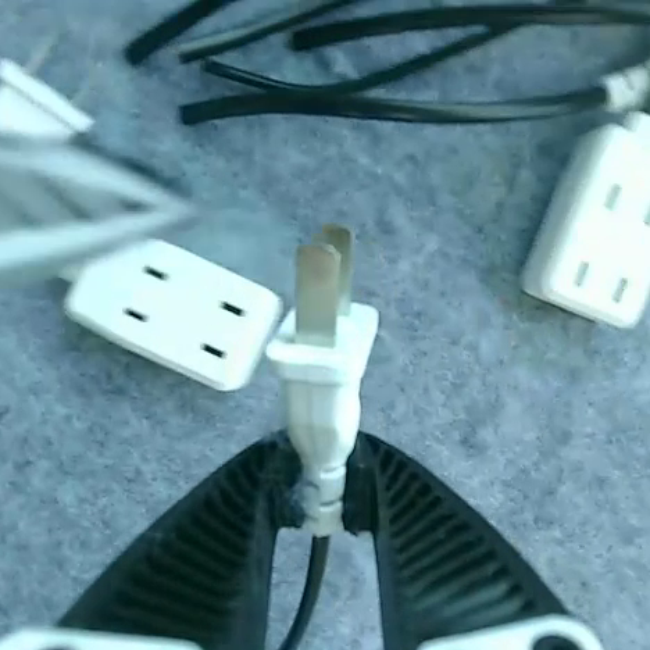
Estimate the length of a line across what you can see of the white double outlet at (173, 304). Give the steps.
Actual span ≈ 2.9 cm
Edge pixels: (147, 359), (196, 256)
Span in pixels = √((196 - 147)² + (359 - 256)²) = 114 px
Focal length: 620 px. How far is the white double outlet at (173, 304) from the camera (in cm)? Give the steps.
Depth = focal length · actual span / span in pixels = 620 · 2.9 / 114 = 15.8 cm
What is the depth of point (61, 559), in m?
0.175
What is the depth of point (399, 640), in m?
0.081
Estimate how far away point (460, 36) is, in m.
0.185
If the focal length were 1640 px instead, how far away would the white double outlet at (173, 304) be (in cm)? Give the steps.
Depth = focal length · actual span / span in pixels = 1640 · 2.9 / 114 = 41.7 cm
